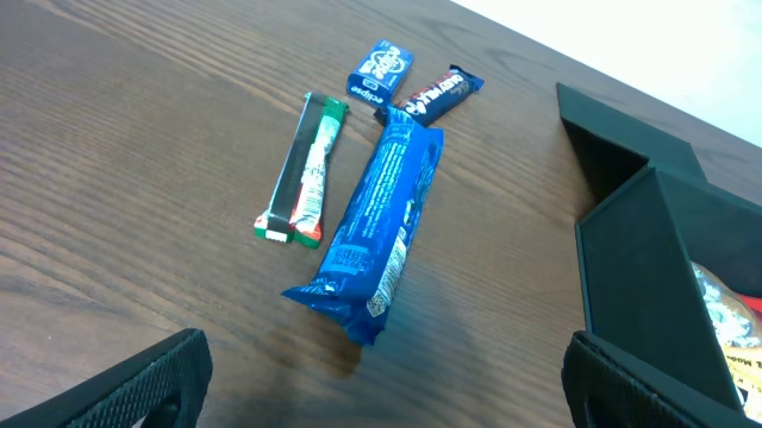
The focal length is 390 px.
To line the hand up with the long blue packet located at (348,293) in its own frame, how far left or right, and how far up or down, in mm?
Left by 17 millimeters, down by 44 millimeters.
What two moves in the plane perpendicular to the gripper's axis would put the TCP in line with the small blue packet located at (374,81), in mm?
Left by 8 millimeters, up by 30 millimeters.
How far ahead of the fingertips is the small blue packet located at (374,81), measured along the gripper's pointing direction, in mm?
272 millimeters.
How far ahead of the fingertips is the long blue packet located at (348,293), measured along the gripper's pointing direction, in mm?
81 millimeters.
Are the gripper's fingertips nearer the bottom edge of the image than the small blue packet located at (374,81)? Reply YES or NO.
YES.
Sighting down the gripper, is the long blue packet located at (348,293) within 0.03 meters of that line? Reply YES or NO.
NO.
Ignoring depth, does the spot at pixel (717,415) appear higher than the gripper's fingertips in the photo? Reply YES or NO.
NO.
